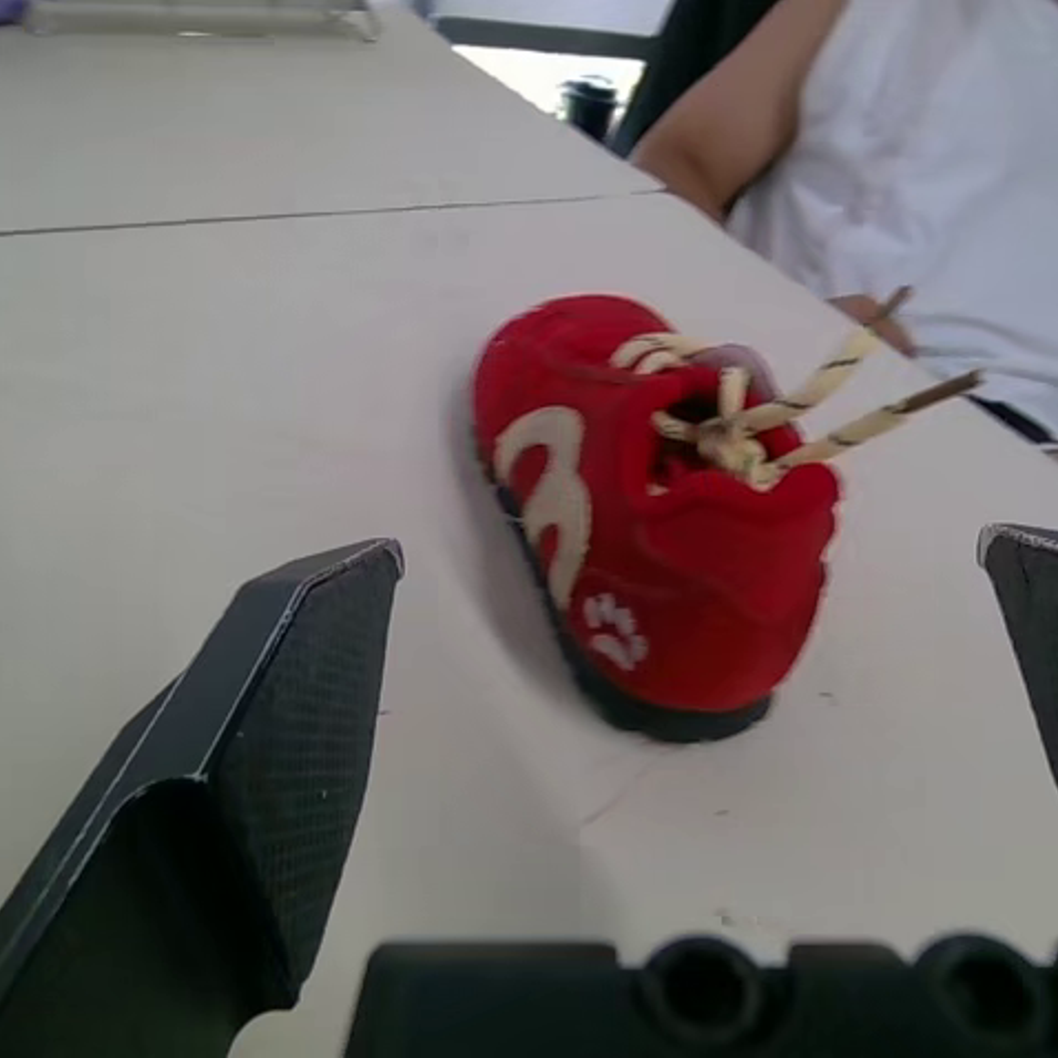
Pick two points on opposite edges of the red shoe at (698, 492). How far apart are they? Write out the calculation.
Real size ≈ 6.9 cm
Opposite edges: (533, 564), (795, 451)
Size in pixels = √((795 − 533)² + (564 − 451)²) = 285 px
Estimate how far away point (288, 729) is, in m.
0.07
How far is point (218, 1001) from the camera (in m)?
0.07
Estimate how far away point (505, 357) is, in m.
0.26
